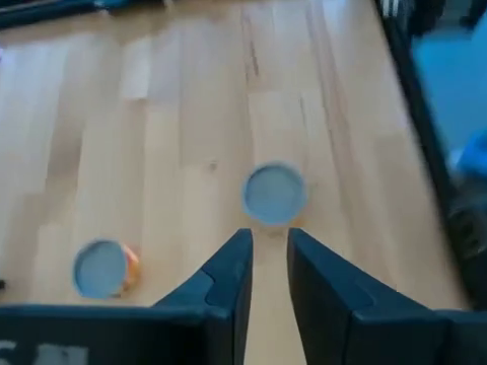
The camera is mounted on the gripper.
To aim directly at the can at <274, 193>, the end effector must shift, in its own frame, down.
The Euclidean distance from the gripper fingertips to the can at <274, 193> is 0.222 m.
